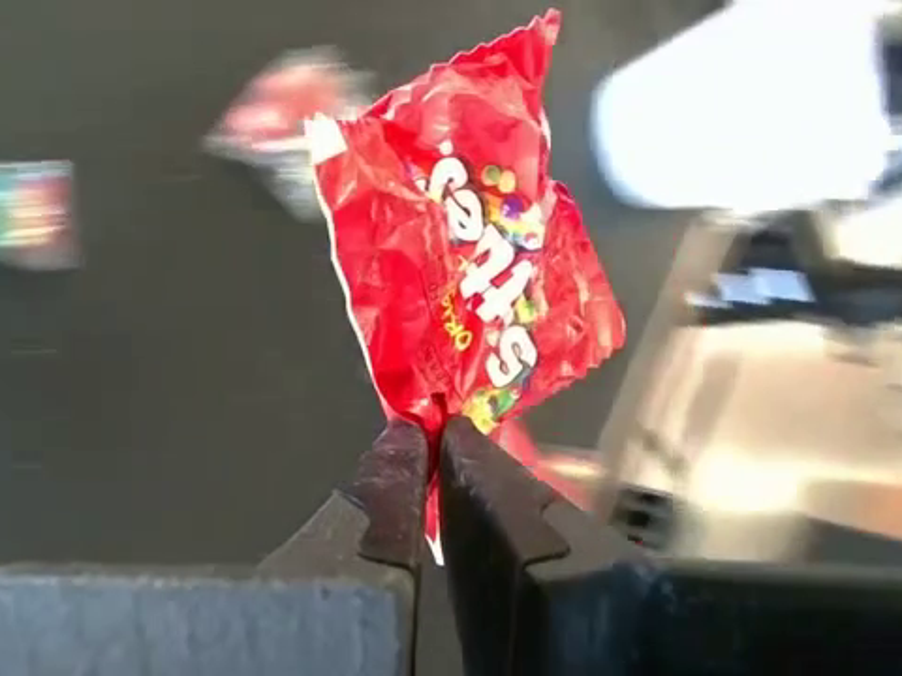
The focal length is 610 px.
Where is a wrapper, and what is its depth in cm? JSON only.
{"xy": [487, 318], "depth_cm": 11.7}
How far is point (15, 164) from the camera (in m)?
0.215
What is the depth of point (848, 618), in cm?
3.5
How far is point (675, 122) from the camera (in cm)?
41.8
